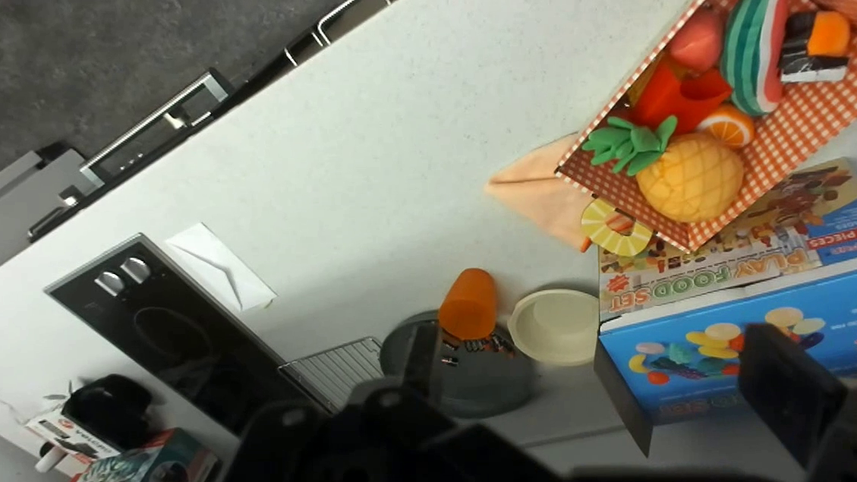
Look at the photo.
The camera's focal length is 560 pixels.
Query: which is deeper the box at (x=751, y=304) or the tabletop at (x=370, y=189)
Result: tabletop
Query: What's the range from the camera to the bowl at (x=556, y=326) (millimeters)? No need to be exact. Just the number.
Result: 839
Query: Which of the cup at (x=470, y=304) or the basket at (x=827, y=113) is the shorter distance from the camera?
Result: basket
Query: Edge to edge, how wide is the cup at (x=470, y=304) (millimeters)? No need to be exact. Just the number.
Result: 75
